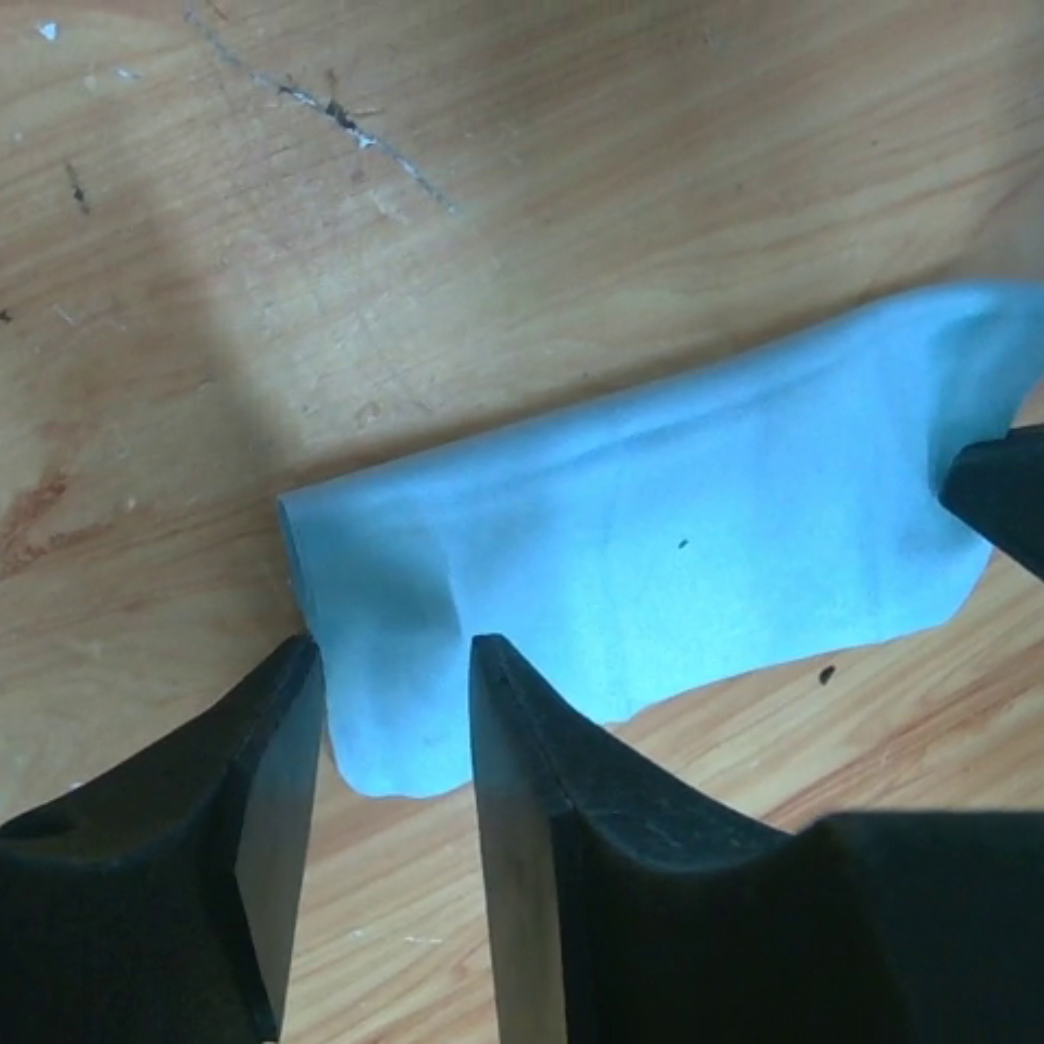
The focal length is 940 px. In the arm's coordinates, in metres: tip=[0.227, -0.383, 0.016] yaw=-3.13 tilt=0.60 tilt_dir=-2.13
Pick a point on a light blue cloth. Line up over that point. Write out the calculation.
Light blue cloth: pixel (694, 531)
Where the gripper would land: (382, 637)
Error right in the picture: about 0.058 m
Error up in the picture: about 0.012 m
Picture right, in the arm's axes = (cos(yaw), sin(yaw)) = (cos(-3.13), sin(-3.13)) = (-1.000, -0.012)
Picture up, in the arm's axes = (-sin(yaw), cos(yaw)) = (0.012, -1.000)
Move = error right * picture right + error up * picture up = 0.058 * (-1.000, -0.012) + 0.012 * (0.012, -1.000) = (-0.058, -0.013) m
Goal = tip + move = (0.227, -0.383) + (-0.058, -0.013) = (0.169, -0.396) m
Distance to move = sqrt((-0.058)^2 + (-0.013)^2) = 0.059 m
Lined up before moving (within 0.02 m)? 0.059 >= 0.02, so no
